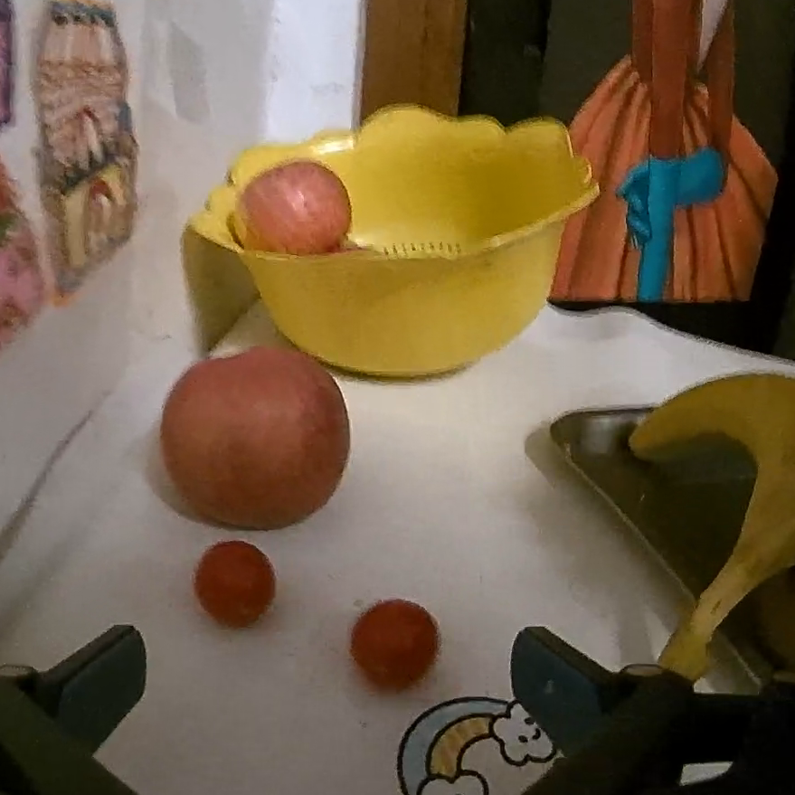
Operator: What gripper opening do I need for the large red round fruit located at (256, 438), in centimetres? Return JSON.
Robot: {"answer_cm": 6.5}
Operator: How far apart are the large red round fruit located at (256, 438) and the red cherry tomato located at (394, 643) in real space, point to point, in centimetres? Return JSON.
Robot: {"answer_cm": 8.2}
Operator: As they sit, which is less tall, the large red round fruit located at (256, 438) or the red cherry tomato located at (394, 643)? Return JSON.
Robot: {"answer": "red cherry tomato"}
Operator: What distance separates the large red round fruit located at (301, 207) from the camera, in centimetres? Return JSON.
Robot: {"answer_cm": 32.7}
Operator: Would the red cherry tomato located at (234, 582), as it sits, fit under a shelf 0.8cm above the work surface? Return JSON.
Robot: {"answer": false}
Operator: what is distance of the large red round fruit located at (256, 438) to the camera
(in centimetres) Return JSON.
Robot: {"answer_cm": 21.6}
